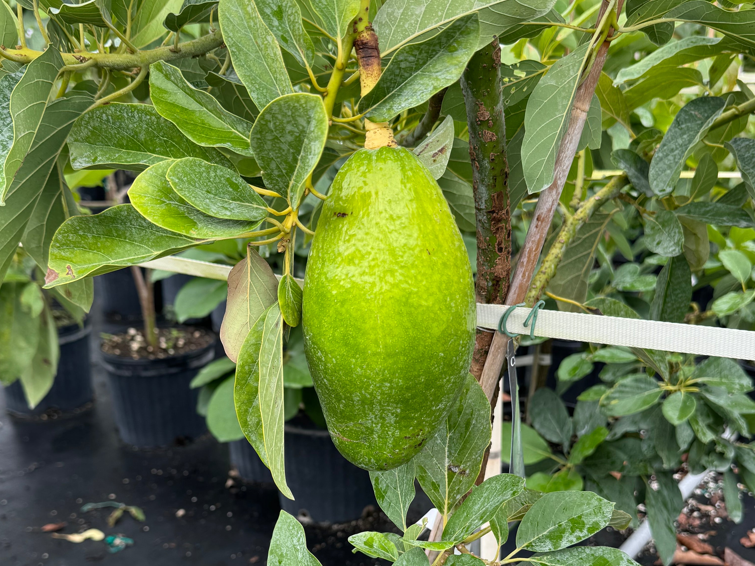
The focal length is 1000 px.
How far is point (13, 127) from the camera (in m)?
0.575
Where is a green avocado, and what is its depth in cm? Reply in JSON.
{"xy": [386, 309], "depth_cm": 49.5}
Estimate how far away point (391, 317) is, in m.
0.496
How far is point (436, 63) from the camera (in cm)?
49.8
